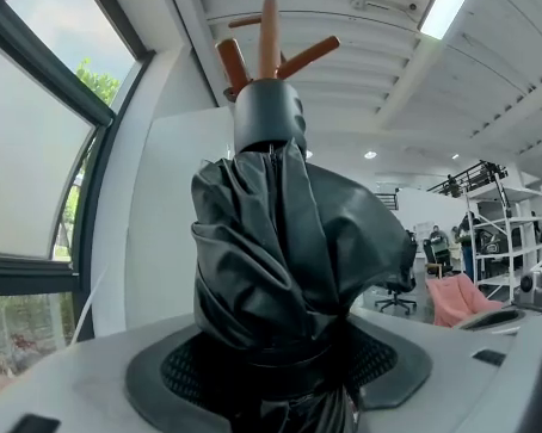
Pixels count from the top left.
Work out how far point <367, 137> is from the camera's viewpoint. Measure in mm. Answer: Roughly 2121 millimeters
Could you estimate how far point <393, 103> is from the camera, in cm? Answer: Roughly 158 centimeters
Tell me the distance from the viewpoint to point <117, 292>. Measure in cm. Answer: Roughly 59 centimeters
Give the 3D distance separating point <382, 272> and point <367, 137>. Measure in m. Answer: Roughly 2.63 meters
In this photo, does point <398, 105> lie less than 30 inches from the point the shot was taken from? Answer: No
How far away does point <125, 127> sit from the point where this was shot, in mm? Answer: Roughly 769 millimeters
